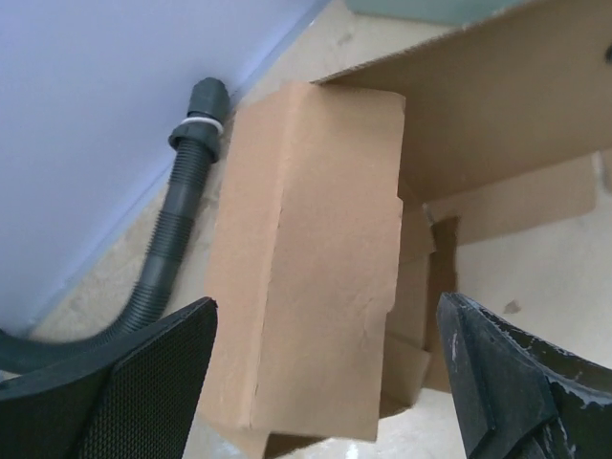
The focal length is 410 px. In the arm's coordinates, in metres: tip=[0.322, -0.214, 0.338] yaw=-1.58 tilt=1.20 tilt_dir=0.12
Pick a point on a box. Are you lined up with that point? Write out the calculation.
Box: at (525, 112)
Going straight down, the gripper lands at: (373, 319)
Error right in the picture ≈ 0.095 m
Error up in the picture ≈ 0.157 m
Picture right, in the arm's axes = (cos(yaw), sin(yaw)) = (cos(-1.58), sin(-1.58)) = (-0.009, -1.000)
Picture up, in the arm's axes = (-sin(yaw), cos(yaw)) = (1.000, -0.009)
Move = error right × picture right + error up × picture up = 0.095 × (-0.009, -1.000) + 0.157 × (1.000, -0.009) = (0.156, -0.096) m
Goal = tip + move = (0.322, -0.214) + (0.156, -0.096) = (0.478, -0.310) m
Length of the move = √(0.156² + (-0.096)²) = 0.183 m
Lined up (within 0.02 m)? 0.183 ≥ 0.02, so no
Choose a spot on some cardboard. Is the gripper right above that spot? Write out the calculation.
Cardboard: at (305, 249)
Going straight down, the gripper lands at: (373, 319)
Error right in the picture ≈ -0.029 m
Error up in the picture ≈ 0.034 m
Picture right, in the arm's axes = (cos(yaw), sin(yaw)) = (cos(-1.58), sin(-1.58)) = (-0.009, -1.000)
Picture up, in the arm's axes = (-sin(yaw), cos(yaw)) = (1.000, -0.009)
Move = error right × picture right + error up × picture up = -0.029 × (-0.009, -1.000) + 0.034 × (1.000, -0.009) = (0.034, 0.029) m
Goal = tip + move = (0.322, -0.214) + (0.034, 0.029) = (0.356, -0.185) m
Length of the move = √(0.034² + 0.029²) = 0.045 m
Lined up (within 0.02 m)? 0.045 ≥ 0.02, so no
